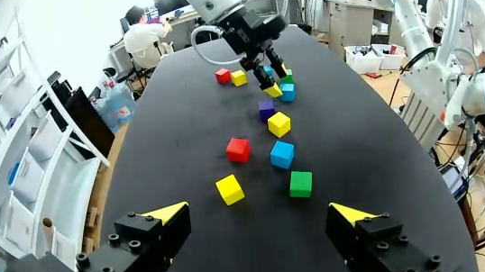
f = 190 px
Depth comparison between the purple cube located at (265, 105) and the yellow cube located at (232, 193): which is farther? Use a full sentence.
Between the purple cube located at (265, 105) and the yellow cube located at (232, 193), the more distant from the lens is the purple cube.
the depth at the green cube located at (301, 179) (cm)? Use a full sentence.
The camera sees the green cube located at (301, 179) at a depth of 26.2 cm.
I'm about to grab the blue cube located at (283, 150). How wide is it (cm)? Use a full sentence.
Edge to edge, the blue cube located at (283, 150) spans 3.6 cm.
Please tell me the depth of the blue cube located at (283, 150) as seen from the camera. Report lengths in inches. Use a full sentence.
From the lens, the blue cube located at (283, 150) is about 11.8 in away.
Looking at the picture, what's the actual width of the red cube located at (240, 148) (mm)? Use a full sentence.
For the red cube located at (240, 148), the width is 40 mm.
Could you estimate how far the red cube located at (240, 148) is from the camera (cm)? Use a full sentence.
The red cube located at (240, 148) has a depth from the camera of 31.7 cm.
